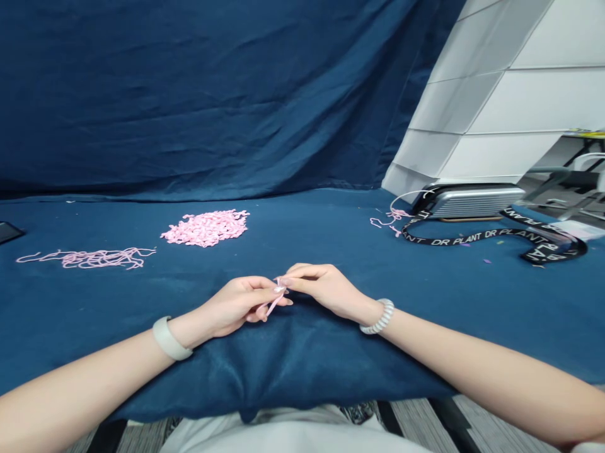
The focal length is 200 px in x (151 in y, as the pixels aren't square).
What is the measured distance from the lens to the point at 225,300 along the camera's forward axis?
8.91 inches

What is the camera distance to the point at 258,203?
2.093ft

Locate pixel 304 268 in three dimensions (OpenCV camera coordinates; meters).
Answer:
(0.001, 0.076, 0.276)

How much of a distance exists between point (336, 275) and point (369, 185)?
60.0cm

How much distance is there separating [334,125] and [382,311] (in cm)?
59.6

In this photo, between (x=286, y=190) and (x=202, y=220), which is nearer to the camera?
(x=202, y=220)

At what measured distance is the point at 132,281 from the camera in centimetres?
30.7

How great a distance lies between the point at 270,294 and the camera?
0.807ft

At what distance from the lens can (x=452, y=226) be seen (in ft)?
1.896

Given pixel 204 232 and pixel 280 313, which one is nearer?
pixel 280 313

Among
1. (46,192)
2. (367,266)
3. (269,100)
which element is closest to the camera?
(367,266)

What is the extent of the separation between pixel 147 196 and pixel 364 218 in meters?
0.693

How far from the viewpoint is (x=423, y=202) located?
1.839 ft

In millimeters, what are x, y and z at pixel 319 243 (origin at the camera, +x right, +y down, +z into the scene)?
(36, 52, 458)

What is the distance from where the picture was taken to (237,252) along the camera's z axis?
406 millimetres

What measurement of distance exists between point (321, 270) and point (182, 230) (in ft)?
1.199

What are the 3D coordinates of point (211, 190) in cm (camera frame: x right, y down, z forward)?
(-30.6, -16.2, 62.2)

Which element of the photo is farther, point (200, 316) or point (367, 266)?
point (367, 266)

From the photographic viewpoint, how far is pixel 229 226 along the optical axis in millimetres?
475

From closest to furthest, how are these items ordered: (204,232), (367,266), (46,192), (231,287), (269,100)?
(231,287) → (367,266) → (204,232) → (269,100) → (46,192)

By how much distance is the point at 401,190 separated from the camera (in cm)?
72.3

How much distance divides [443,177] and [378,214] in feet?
0.617

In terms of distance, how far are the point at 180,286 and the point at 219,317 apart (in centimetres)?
15.0
